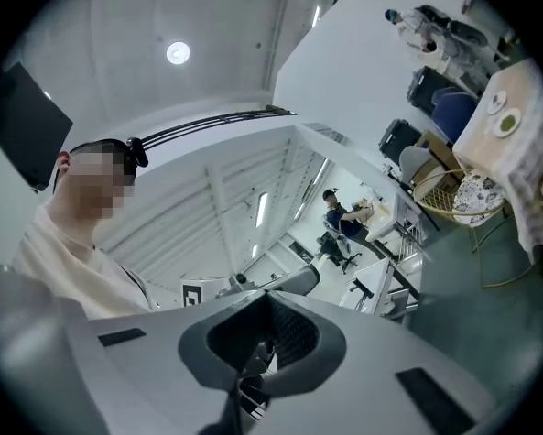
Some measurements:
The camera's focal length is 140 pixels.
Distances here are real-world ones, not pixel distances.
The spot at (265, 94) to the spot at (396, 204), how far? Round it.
About 14 ft.

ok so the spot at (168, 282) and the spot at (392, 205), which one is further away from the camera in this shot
The spot at (168, 282) is further away.

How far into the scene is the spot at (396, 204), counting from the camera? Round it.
4 ft.

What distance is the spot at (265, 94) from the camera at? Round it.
11 ft or so.

